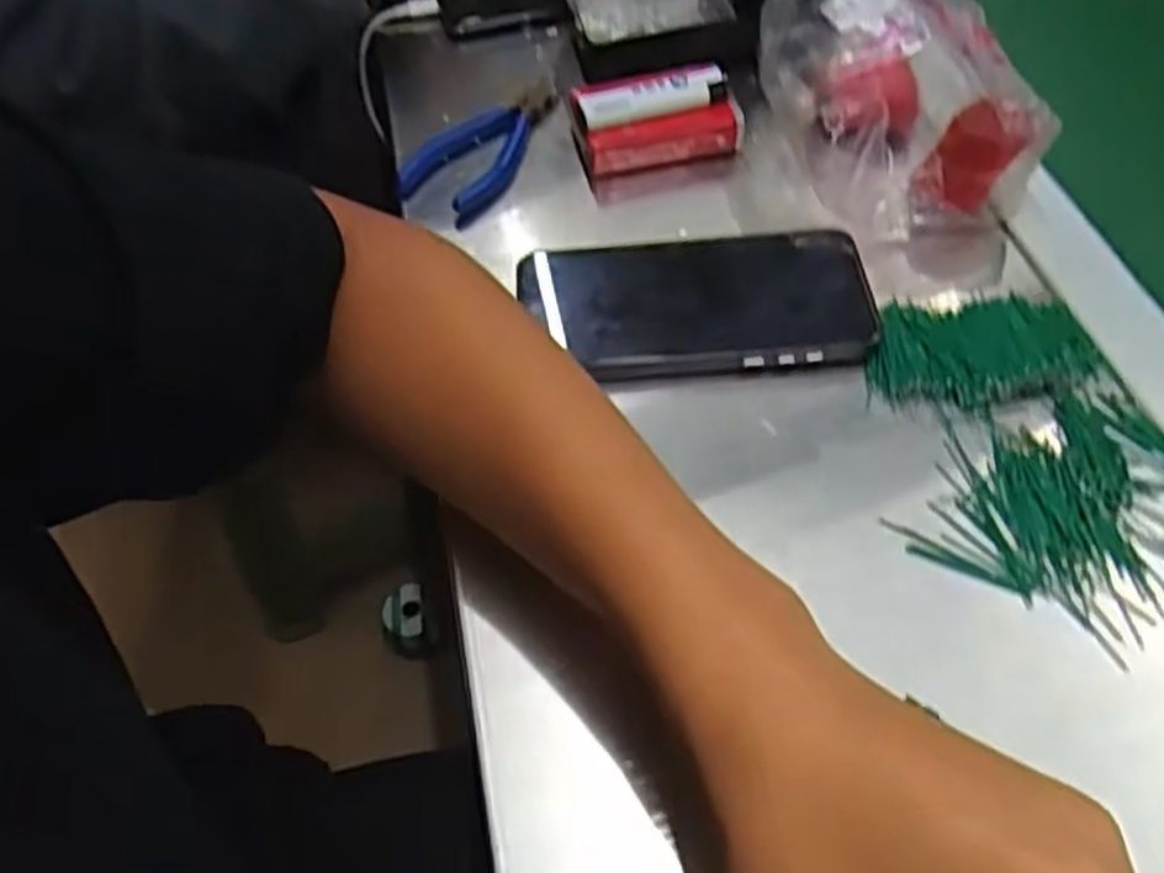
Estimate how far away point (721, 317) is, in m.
0.43
